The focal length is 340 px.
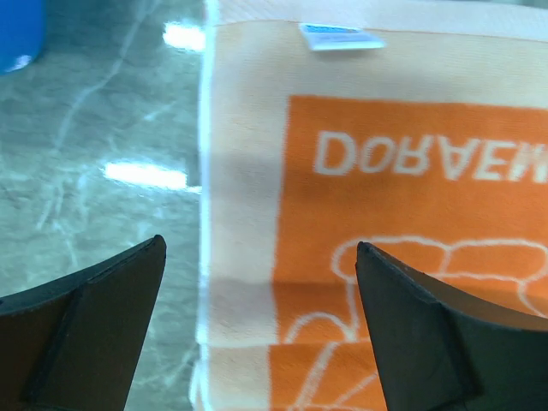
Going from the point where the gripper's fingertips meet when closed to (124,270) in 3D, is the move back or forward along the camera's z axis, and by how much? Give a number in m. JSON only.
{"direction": "back", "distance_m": 0.039}

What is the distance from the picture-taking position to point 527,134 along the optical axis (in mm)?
213

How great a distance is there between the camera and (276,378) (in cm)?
25.6

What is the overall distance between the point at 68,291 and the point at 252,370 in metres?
0.202

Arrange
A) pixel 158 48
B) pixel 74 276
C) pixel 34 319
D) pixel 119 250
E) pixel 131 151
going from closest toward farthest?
pixel 34 319 < pixel 74 276 < pixel 158 48 < pixel 131 151 < pixel 119 250

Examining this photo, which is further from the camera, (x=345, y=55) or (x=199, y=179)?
(x=199, y=179)

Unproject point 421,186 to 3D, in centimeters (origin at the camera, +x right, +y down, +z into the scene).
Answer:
(9.9, -1.4, 22.3)

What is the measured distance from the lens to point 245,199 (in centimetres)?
22.1

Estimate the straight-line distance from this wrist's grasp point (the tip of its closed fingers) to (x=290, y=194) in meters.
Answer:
0.077

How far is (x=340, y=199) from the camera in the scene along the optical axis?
22.1cm

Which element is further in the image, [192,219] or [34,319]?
[192,219]

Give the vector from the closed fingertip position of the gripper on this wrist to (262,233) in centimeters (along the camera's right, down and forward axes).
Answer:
(-0.1, 0.0, 8.1)

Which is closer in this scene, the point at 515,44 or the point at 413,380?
the point at 413,380

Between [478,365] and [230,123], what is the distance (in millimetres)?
174

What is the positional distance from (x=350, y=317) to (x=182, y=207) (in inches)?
5.39

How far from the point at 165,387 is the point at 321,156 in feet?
0.756

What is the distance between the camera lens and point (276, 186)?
219mm

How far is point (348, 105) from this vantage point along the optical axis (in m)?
0.201

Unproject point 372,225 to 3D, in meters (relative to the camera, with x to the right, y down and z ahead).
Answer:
(0.069, 0.012, 0.231)

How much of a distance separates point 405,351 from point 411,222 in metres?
0.151

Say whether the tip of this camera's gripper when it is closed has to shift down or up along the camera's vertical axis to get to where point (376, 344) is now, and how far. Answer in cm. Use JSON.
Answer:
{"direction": "down", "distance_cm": 3.2}

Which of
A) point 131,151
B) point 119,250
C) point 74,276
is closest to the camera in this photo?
point 74,276

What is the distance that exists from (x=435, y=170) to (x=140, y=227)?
0.653ft

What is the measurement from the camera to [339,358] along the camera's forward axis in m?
0.263

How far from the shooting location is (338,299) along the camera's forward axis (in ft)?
0.782

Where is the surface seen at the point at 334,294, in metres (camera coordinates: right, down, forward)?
(0.044, 0.063, 0.240)

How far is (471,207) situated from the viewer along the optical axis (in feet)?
0.753
